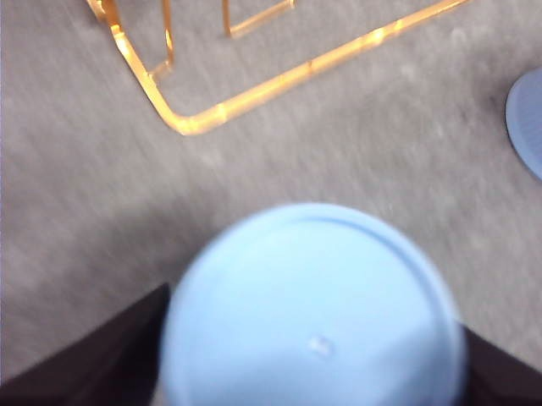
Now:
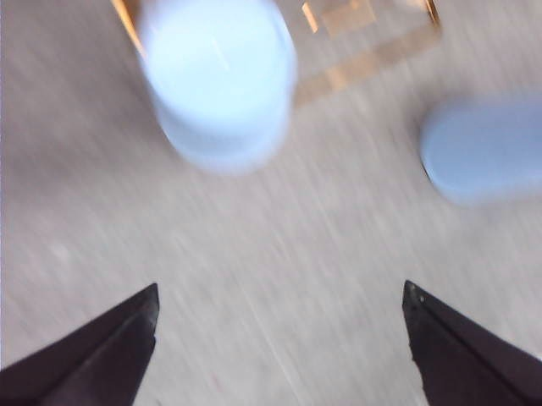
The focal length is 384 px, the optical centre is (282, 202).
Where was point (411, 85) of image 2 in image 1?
[477, 58]
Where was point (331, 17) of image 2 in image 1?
out of view
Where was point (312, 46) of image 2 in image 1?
[340, 17]
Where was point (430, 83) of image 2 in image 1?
[501, 56]
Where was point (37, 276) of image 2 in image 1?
out of view
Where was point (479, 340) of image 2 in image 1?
on the gripper
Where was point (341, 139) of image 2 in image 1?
[399, 128]
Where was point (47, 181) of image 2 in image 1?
out of view
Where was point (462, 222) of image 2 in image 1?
out of view
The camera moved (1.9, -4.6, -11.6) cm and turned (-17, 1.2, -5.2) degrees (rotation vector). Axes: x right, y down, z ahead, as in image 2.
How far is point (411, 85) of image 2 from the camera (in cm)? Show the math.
Same point in image 1: (477, 58)
Lens distortion: small
Without the rotation = (477, 58) rotated by (17, -1.2, 5.2) degrees = (519, -67)
Parallax in y = -67 - 85 = -152 px
Pixels from centre = -67 - 202 = -269 px
Depth = (focal length * move down - pixels from centre * move ahead) / parallax = (384 * (-4.6) - (-269) * (-11.6)) / (-152) = (-1766.4 - 3120.4) / (-152) = -4886.8 / (-152) = 32.1 cm
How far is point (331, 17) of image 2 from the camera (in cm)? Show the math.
Same point in image 1: out of view, so can't triangulate
Depth ≈ 30.8 cm
